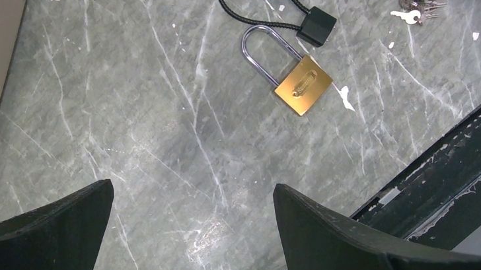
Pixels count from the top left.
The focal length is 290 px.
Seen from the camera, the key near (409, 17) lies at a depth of 34.1 centimeters.
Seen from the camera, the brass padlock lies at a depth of 33.0 centimeters.
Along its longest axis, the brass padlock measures 11.5 centimeters.
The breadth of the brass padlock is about 4.9 centimeters.
